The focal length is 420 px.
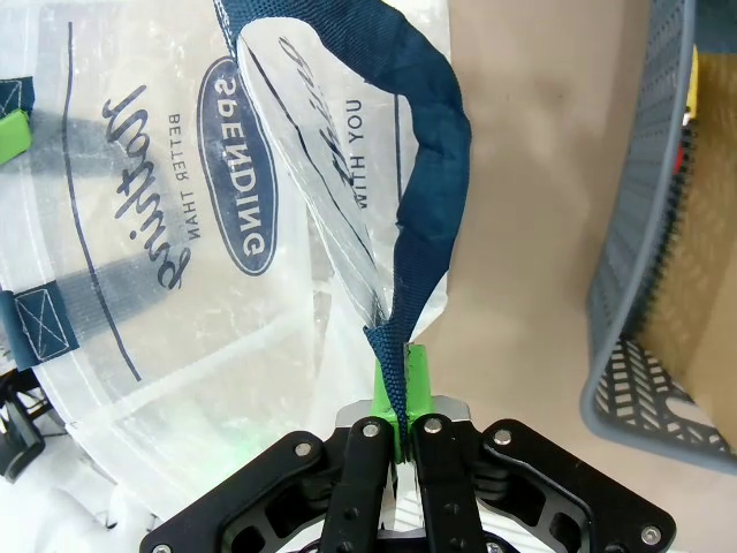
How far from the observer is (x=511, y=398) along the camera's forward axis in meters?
0.328

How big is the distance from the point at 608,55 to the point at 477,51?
104 mm

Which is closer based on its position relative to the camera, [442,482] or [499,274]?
[442,482]

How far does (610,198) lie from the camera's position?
0.270 metres

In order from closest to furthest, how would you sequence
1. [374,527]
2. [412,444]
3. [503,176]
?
[374,527], [412,444], [503,176]

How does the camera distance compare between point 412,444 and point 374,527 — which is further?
point 412,444

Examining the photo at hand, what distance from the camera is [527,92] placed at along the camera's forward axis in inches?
10.72

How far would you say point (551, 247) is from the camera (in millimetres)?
293

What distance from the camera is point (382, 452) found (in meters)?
0.097

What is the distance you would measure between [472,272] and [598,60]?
19.8 centimetres

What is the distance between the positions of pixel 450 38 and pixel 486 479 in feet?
0.995

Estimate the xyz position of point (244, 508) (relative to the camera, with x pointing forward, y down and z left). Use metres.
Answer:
(0.082, 0.051, 0.028)

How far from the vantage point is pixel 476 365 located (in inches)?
13.09

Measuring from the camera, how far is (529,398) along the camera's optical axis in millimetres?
323

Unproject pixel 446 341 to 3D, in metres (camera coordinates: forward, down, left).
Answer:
(0.336, 0.047, -0.063)

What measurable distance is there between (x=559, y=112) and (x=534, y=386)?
219 mm

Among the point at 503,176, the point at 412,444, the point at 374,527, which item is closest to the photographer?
the point at 374,527

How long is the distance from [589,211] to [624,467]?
0.775ft

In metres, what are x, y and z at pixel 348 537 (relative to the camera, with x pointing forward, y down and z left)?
(0.069, 0.048, 0.004)

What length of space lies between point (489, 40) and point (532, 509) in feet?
1.012

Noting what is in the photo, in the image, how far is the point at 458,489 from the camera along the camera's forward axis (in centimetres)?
8.0

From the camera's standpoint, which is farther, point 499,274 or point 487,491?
point 499,274

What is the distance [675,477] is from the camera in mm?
290
